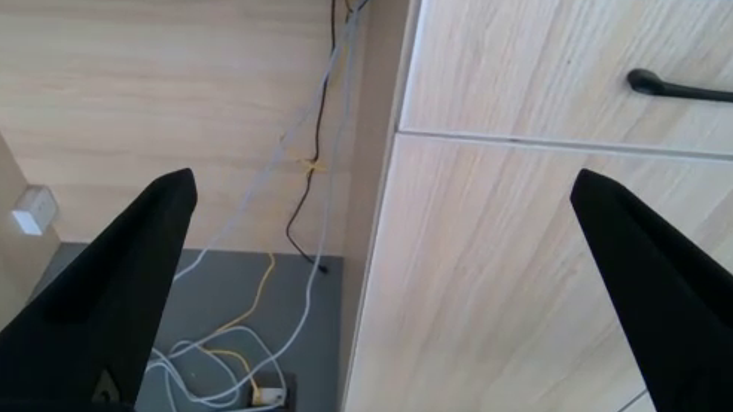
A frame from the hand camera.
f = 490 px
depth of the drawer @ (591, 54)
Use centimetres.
33.4 centimetres

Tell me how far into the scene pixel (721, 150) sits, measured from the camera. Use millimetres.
390 millimetres

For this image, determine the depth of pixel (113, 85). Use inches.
35.5 inches

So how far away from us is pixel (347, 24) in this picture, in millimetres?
795 millimetres

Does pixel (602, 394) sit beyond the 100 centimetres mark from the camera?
No

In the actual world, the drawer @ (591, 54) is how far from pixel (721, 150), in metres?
0.145 metres

